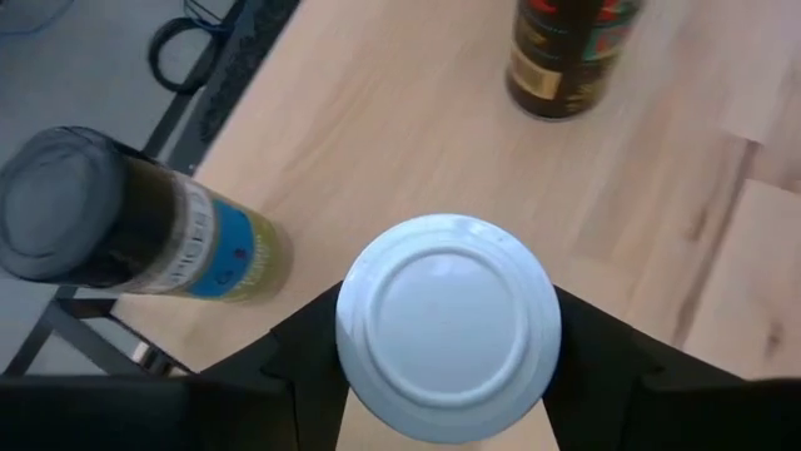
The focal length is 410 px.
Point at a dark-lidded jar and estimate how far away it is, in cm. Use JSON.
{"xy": [115, 226], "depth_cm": 10.5}
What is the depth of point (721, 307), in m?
0.296
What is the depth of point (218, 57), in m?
1.395
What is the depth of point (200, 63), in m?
1.402
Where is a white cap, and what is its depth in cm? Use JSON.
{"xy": [448, 321], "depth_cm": 7.9}
